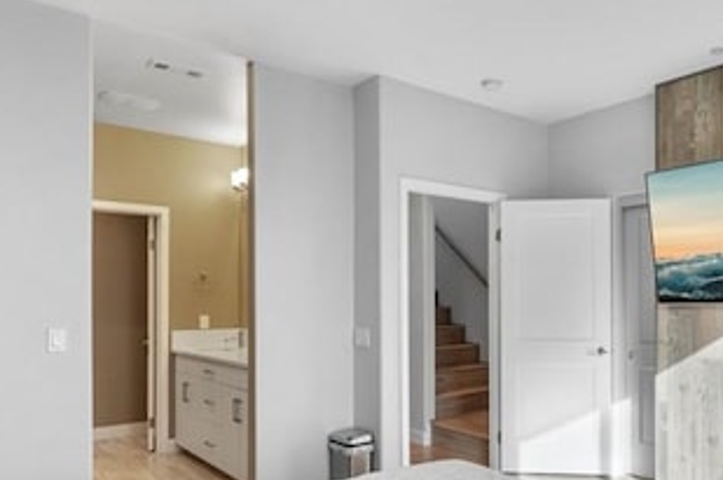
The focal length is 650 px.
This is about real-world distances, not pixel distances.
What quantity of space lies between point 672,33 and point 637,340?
2052 mm

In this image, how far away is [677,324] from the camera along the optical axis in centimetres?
363

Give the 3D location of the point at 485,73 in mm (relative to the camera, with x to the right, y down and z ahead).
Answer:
(769, -987, 3898)

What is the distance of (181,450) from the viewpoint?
5.52 metres

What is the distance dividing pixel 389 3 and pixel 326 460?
8.49ft

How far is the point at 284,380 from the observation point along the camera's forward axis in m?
3.93

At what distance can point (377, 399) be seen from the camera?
388 centimetres

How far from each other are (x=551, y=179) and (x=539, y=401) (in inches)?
67.0

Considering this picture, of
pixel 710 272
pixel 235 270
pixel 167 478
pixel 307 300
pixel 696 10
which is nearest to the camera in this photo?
pixel 696 10

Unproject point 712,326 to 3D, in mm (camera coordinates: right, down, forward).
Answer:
(2049, 498, 3419)

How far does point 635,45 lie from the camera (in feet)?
10.9

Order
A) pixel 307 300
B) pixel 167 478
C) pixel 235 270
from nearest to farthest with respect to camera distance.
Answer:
pixel 307 300 < pixel 167 478 < pixel 235 270

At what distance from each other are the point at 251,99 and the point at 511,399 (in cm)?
250

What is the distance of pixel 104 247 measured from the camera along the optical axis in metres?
6.13

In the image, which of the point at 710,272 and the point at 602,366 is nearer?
the point at 710,272

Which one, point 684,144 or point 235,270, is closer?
point 684,144

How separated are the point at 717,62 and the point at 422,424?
12.4 ft

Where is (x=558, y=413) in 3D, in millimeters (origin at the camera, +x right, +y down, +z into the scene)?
(1359, 1193, 4213)

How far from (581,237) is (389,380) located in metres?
1.63

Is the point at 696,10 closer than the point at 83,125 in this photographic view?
Yes

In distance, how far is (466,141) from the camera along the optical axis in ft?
14.4

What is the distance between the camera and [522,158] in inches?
185

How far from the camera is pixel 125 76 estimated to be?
14.9 ft
